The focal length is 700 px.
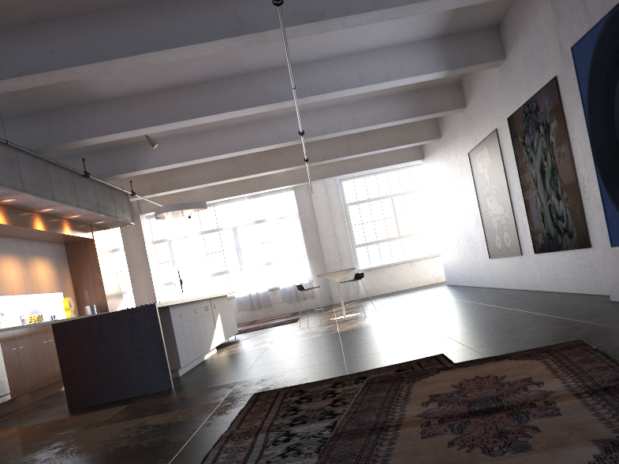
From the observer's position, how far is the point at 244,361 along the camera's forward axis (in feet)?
30.0

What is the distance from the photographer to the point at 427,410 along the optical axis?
380 centimetres

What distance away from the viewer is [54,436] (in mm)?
6043

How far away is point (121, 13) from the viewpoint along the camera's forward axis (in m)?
7.38

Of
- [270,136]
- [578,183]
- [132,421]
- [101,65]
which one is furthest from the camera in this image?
[270,136]

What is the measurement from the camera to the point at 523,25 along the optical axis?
919 cm

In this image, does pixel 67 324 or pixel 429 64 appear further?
pixel 429 64

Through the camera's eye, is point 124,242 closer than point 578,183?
No

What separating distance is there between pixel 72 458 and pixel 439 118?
12.5 meters

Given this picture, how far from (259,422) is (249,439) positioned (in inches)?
18.3

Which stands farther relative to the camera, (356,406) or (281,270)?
(281,270)

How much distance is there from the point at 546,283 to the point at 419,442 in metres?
7.63

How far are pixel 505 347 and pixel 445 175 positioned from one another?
1105 cm

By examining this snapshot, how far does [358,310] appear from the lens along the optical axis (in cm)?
1526

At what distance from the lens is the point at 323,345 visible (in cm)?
906

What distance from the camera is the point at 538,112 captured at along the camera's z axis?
9193 mm

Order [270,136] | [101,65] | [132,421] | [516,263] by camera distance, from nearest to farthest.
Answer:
[132,421]
[101,65]
[516,263]
[270,136]

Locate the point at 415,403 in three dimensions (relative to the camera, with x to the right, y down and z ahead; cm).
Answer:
(62, 101, 402)

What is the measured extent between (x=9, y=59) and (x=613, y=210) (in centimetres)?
627

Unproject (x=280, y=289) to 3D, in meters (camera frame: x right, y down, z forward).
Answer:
(-0.88, 1.75, 21.19)

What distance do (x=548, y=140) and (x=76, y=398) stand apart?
6.52 metres

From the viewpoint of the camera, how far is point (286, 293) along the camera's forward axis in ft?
69.6

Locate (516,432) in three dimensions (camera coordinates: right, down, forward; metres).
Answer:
(0.91, 0.88, 2.97)
